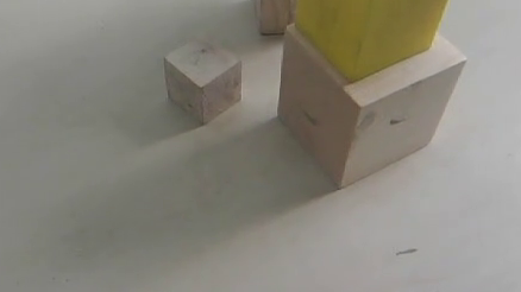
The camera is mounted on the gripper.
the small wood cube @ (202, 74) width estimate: 0.06 m.
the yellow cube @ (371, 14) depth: 0.30 m.
